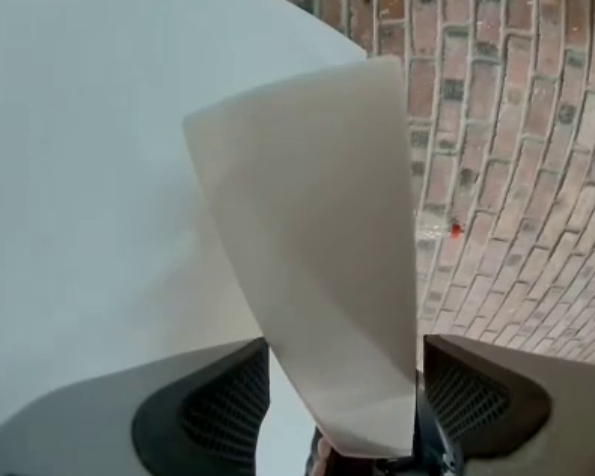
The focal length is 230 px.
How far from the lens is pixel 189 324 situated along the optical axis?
0.145 meters

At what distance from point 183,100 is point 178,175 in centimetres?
4.1

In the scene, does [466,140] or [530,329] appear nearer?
[466,140]

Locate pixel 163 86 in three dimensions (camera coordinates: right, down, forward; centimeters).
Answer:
(-7.2, -7.5, 9.9)

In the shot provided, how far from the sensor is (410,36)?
0.293m

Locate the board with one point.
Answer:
(312, 253)

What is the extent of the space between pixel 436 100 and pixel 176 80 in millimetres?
434

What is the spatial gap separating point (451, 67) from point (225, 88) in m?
0.412

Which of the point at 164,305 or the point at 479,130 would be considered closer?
the point at 164,305

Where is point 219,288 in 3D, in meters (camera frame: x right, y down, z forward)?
(-0.058, 0.037, 0.166)

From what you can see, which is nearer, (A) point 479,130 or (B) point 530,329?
(A) point 479,130

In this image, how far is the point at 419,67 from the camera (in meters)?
0.316

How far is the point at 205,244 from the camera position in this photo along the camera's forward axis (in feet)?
0.490

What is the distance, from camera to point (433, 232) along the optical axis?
17.75 inches

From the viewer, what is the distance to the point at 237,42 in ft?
0.412

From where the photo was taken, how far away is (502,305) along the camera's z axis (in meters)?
0.491

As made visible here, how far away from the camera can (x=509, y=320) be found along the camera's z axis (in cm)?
50.4

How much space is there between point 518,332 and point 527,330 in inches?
1.26
